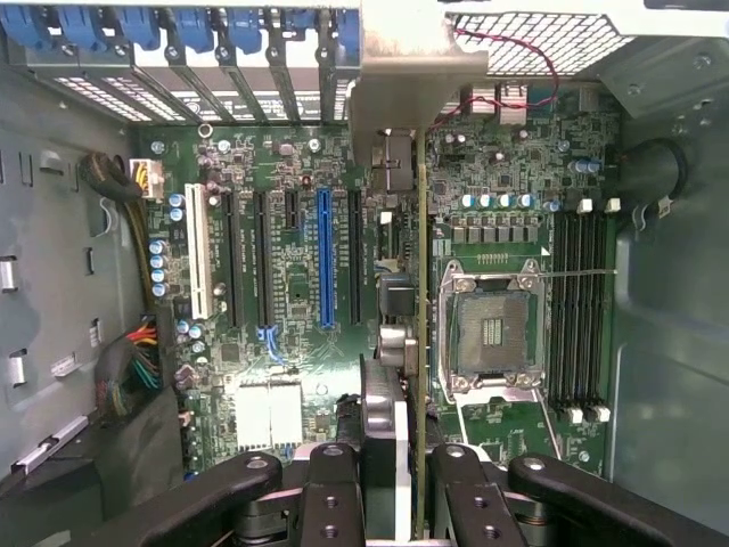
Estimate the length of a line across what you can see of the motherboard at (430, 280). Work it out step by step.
Physical size ~ 31.5 cm
Endpoints: (152, 280), (610, 281)
Size in pixels = sqrt((610 - 152)**2 + (281 - 280)**2) = 458 px
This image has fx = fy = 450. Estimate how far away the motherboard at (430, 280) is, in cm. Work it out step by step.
Distance from the camera = focal length * physical size / size in pixels = 450 * 31.5 / 458 = 30.9 cm
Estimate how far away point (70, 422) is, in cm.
21.1
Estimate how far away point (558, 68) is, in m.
0.25
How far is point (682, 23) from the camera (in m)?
0.17
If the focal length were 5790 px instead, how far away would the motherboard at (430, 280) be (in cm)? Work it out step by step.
Distance from the camera = focal length * physical size / size in pixels = 5790 * 31.5 / 458 = 398.2 cm
